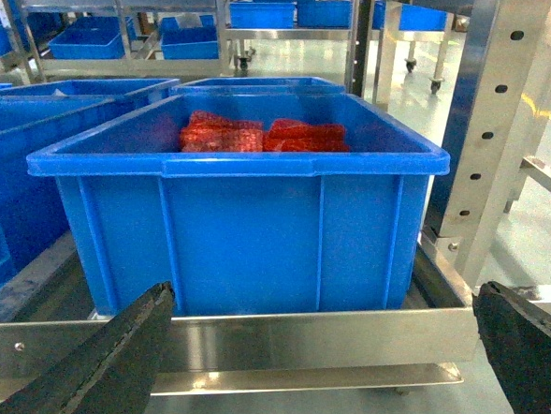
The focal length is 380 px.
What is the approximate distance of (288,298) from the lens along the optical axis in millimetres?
365

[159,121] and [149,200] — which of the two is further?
[159,121]

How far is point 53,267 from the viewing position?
42.7 centimetres

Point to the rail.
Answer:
(226,342)

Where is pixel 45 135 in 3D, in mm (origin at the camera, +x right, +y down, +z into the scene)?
(-296, -92, 491)

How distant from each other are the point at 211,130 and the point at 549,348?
0.653m

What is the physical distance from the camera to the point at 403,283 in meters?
0.363

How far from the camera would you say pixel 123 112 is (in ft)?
2.436

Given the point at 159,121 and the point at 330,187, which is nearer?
the point at 330,187

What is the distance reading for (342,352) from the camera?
0.366m

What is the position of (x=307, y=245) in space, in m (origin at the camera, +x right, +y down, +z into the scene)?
(0.029, 0.035, 0.338)

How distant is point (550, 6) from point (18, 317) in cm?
57.4

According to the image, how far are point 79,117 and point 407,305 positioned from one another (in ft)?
1.785

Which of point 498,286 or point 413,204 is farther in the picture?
point 413,204

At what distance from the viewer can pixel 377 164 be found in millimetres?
296

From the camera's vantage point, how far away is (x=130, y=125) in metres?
0.480

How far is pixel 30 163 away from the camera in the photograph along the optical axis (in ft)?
0.987

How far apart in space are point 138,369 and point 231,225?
248mm
